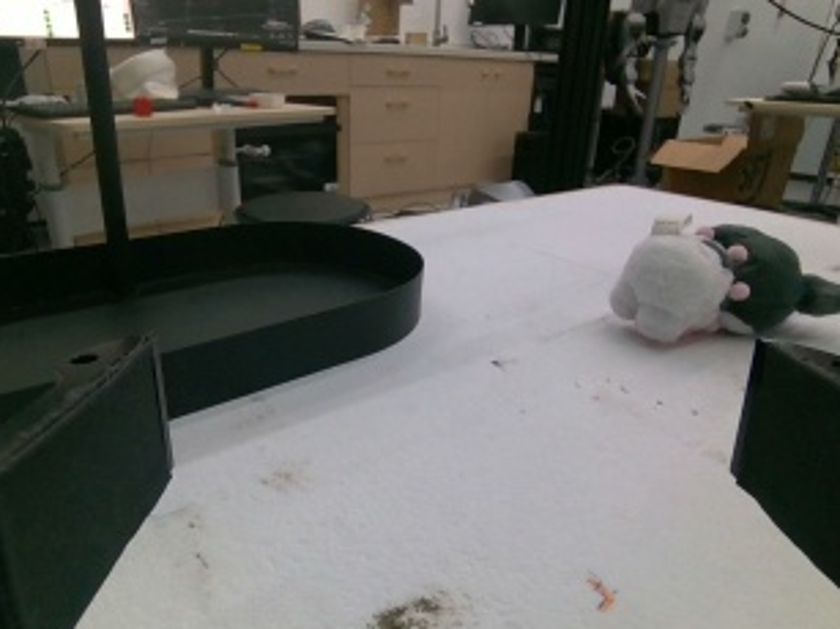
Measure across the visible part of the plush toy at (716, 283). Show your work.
True size ≈ 11.9 cm
Edge pixels: (617, 283), (833, 283)
Apparent size = 833 - 617 = 216 px
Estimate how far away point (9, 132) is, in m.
2.24
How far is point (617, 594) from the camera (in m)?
0.17
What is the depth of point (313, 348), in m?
0.27
